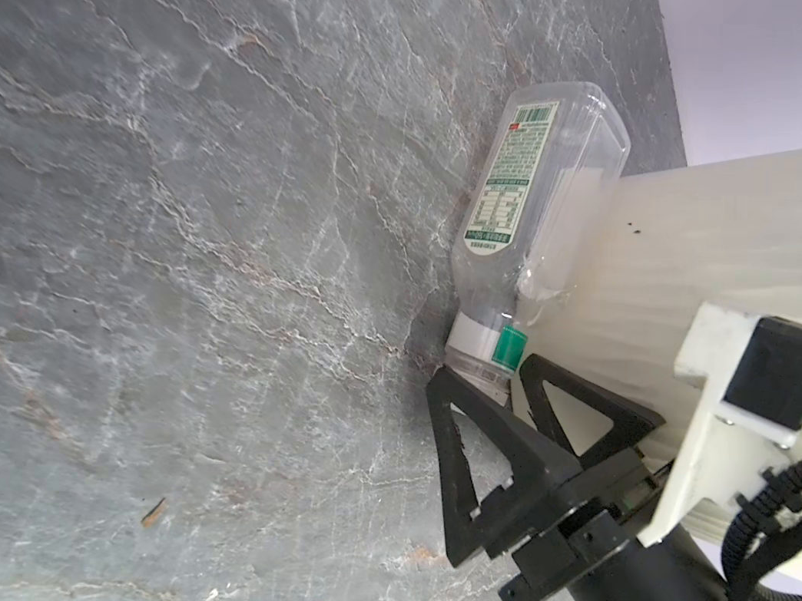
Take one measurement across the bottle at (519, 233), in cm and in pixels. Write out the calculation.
True size ~ 6.4 cm
Edges: (467, 214), (577, 255)
Size in pixels = sqrt((577 - 467)**2 + (255 - 214)**2) = 117 px
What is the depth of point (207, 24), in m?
0.174
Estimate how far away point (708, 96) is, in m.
0.504
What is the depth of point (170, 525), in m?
0.192
